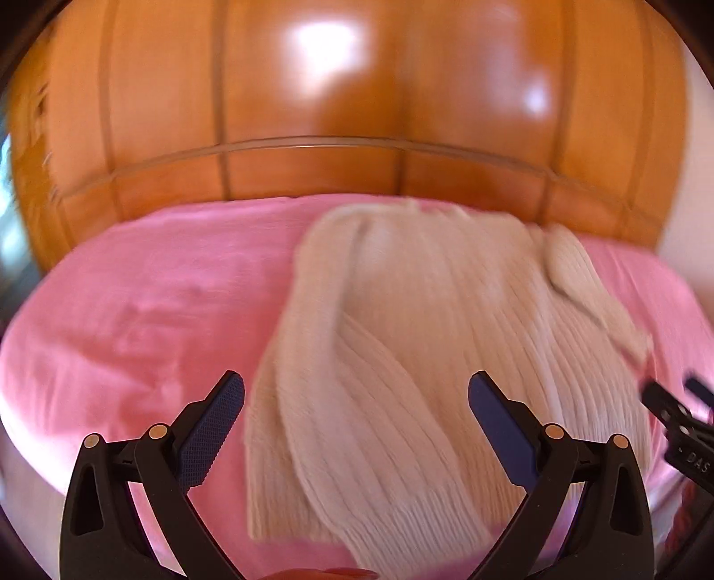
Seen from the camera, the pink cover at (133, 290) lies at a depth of twenty-nine centimetres.
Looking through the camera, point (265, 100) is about forty-one centimetres away.
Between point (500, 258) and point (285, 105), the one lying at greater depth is point (285, 105).
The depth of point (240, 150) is forty-eight centimetres.
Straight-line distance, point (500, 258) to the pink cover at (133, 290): fifty-three centimetres.
